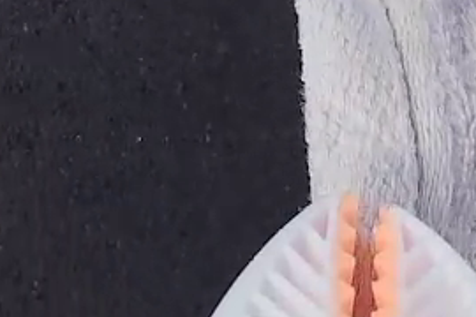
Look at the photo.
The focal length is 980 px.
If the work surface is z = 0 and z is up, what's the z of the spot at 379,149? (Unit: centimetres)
6.8
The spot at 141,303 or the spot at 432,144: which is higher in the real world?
spot at 432,144
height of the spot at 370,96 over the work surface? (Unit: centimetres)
6.7
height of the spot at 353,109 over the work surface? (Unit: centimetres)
6.6
